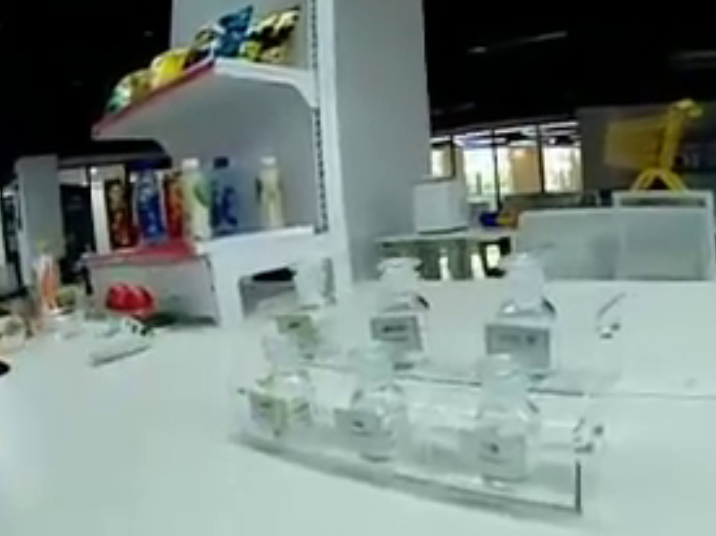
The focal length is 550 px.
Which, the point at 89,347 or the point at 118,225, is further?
the point at 118,225

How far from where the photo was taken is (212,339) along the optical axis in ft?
3.206

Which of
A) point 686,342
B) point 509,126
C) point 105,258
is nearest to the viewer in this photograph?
point 686,342

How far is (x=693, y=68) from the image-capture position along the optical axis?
433.5cm

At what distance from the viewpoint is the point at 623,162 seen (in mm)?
2478

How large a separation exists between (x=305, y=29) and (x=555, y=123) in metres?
4.507

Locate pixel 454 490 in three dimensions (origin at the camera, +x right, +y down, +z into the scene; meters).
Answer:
(0.064, 0.159, 0.365)

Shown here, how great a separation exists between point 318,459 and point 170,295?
84.4 cm

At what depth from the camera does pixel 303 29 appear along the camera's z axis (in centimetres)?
129.3

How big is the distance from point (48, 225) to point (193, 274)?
23.025ft

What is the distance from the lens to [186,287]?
1.151 m

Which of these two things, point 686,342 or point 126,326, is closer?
point 686,342

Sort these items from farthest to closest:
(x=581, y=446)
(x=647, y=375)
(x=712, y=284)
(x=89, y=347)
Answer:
(x=89, y=347) → (x=712, y=284) → (x=647, y=375) → (x=581, y=446)

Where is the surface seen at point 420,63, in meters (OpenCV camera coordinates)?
(0.412, -1.530, 3.903)

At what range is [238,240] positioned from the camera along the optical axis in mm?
1134

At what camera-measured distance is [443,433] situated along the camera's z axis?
0.367 m

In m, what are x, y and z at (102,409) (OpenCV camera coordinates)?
(-0.342, 0.173, 0.648)

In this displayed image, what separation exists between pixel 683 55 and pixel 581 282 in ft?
15.336

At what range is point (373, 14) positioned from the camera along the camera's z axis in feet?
11.347

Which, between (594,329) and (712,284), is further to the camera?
(712,284)

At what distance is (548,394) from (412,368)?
12.1 cm

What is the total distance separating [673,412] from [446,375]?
0.216m

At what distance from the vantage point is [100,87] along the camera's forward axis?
4962 millimetres
